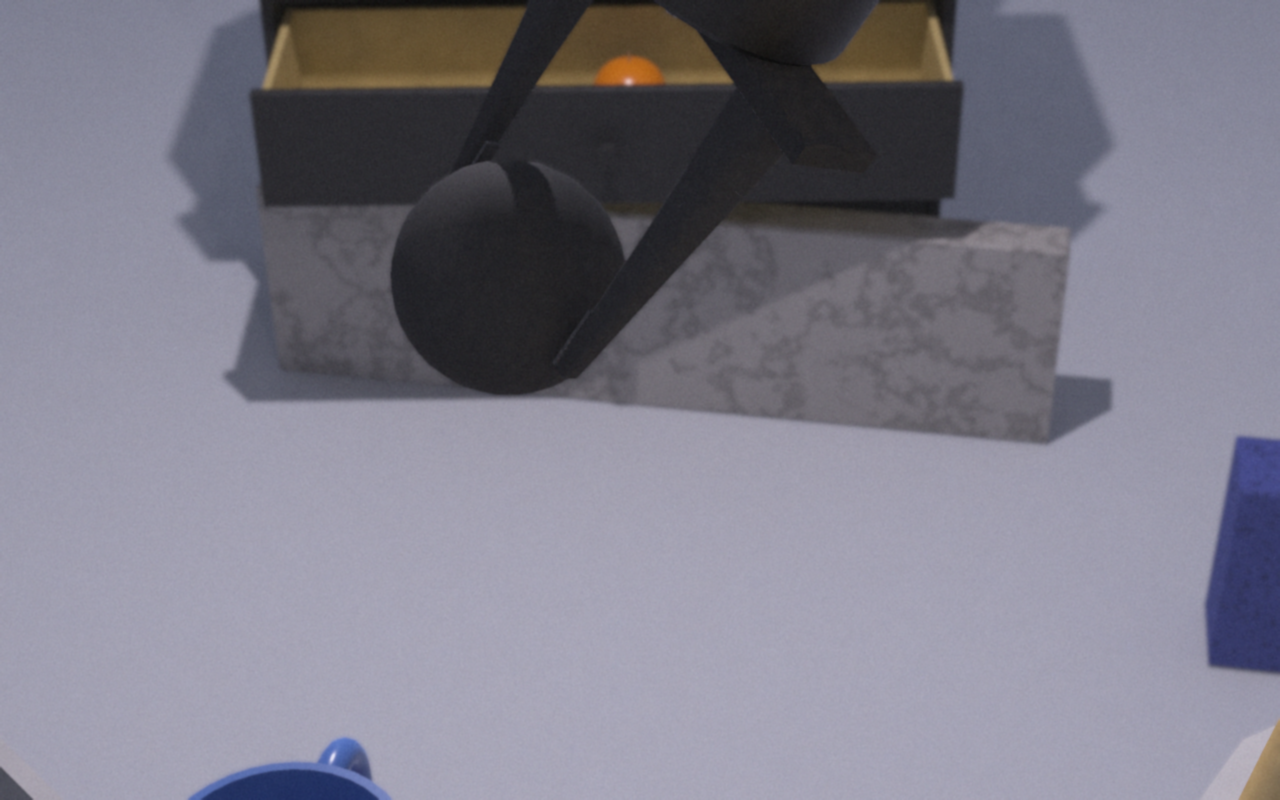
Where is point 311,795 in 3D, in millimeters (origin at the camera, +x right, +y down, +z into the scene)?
(-95, 115, 615)

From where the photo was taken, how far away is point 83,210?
279.4 cm

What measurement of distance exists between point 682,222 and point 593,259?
1.56 inches

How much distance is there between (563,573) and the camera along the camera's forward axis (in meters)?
2.176

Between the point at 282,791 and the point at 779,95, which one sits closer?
the point at 779,95

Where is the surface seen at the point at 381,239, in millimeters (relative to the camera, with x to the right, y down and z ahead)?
(-286, -178, 2347)

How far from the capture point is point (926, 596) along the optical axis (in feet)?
7.021

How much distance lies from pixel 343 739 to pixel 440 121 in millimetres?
1537

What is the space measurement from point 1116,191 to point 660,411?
779 millimetres

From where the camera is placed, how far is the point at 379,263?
236.6 cm

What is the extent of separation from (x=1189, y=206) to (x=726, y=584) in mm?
980

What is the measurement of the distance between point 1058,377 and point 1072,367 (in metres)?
0.028

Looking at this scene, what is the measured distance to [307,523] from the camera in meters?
2.249

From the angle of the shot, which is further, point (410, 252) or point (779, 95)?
point (410, 252)

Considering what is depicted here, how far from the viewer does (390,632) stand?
210.6 centimetres

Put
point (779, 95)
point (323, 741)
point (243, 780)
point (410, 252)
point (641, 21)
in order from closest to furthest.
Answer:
point (779, 95)
point (410, 252)
point (243, 780)
point (323, 741)
point (641, 21)

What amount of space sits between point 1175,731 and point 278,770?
1.511m

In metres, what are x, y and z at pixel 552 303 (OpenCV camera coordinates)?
(-0.020, -0.022, 0.485)

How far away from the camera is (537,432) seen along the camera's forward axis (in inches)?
93.58

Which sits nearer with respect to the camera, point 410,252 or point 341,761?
point 410,252

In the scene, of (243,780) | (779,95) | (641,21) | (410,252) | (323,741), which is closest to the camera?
(779,95)

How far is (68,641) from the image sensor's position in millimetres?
2101

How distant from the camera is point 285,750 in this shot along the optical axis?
1.973 metres
